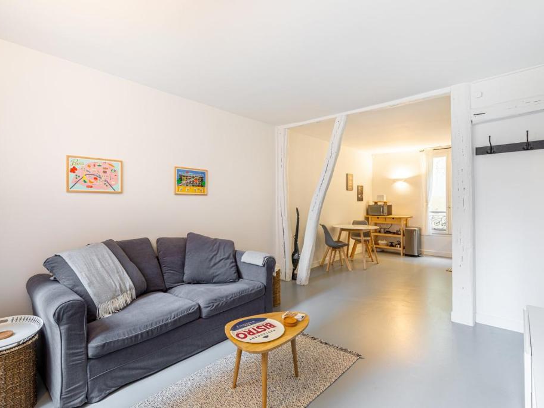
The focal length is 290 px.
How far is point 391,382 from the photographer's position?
6.48ft

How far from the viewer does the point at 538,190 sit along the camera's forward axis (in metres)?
2.69

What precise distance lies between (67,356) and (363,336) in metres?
2.29

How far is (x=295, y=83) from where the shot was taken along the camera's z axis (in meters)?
3.00

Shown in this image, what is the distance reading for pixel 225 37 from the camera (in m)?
2.16

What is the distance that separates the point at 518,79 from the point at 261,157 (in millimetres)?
3063

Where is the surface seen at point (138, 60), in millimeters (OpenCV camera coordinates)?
(-1177, -1261, 2514)

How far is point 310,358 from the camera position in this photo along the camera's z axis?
7.39 ft

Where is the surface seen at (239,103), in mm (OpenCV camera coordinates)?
(-410, -1259, 3568)

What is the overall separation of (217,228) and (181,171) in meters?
0.87

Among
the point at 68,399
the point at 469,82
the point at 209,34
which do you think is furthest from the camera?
the point at 469,82

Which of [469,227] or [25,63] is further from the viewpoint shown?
[469,227]

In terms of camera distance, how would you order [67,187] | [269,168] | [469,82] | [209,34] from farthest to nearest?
[269,168]
[469,82]
[67,187]
[209,34]

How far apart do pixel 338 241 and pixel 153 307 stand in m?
3.98

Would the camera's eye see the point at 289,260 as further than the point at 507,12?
Yes

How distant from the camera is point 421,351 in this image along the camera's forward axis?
93.4 inches

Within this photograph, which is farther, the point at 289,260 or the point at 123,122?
the point at 289,260

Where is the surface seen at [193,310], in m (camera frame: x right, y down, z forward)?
(-0.63, 0.85, 2.28)

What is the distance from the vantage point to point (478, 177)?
3.01 m

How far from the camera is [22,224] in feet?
7.50

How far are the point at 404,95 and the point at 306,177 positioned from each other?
7.69 feet

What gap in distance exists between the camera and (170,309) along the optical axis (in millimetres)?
2185

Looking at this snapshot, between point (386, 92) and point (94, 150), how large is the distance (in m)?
3.11
